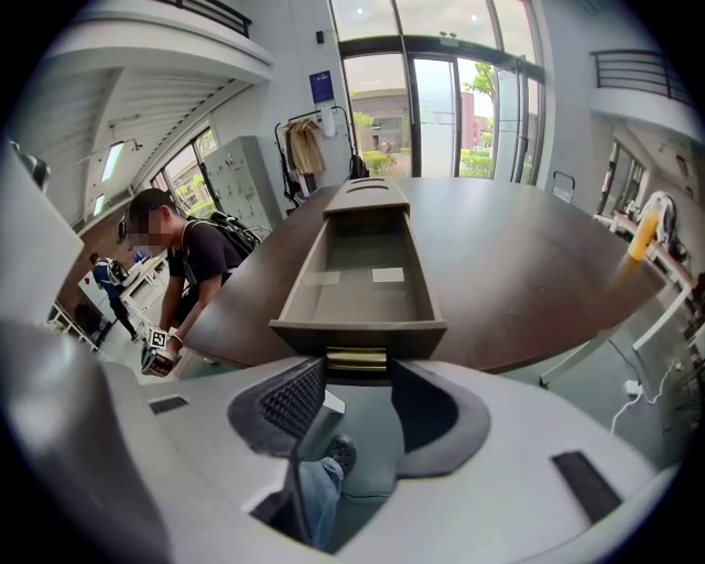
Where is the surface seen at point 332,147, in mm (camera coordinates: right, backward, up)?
(-319, -2010, 1865)

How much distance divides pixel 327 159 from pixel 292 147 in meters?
0.564

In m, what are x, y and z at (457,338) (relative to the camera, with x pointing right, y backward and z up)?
(0.087, -0.123, -0.052)

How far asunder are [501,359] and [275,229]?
453mm

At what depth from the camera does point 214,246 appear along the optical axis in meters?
0.547

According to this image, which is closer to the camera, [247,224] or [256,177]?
[256,177]

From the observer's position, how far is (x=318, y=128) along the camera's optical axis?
5.960 feet

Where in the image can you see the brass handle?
(355, 359)

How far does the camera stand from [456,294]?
158 millimetres

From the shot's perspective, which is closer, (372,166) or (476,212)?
(476,212)

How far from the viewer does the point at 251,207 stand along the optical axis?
7.737 feet

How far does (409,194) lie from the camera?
452mm

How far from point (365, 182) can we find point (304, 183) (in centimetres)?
233.2

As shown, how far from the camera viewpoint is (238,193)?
2198 millimetres

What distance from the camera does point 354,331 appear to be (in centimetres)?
7.3

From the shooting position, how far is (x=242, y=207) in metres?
2.368

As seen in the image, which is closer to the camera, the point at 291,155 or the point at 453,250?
the point at 453,250

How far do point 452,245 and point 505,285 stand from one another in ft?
0.318
